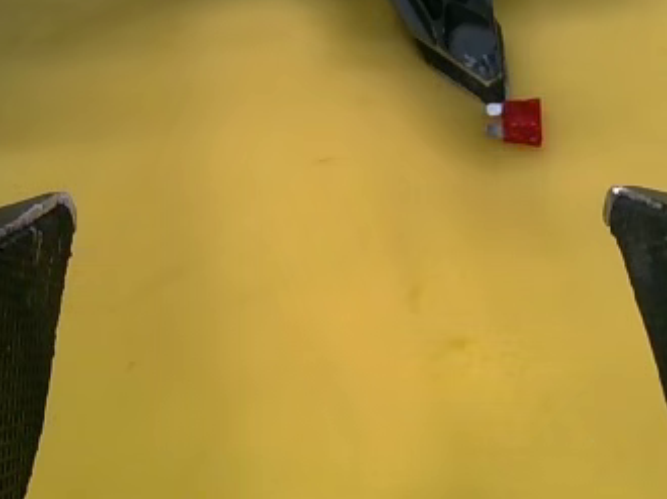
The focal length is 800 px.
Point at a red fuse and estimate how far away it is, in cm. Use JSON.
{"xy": [516, 120], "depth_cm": 26.3}
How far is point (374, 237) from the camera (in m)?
0.253
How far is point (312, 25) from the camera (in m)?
0.310
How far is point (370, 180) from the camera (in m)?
0.266
